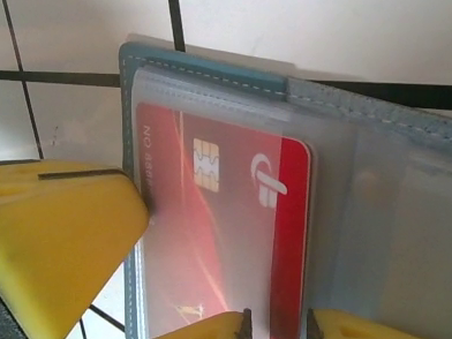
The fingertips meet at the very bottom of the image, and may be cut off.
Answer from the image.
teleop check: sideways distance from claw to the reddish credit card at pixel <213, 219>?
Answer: left by 1.5 centimetres
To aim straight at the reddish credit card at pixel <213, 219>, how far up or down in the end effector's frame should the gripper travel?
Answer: up by 1.4 centimetres
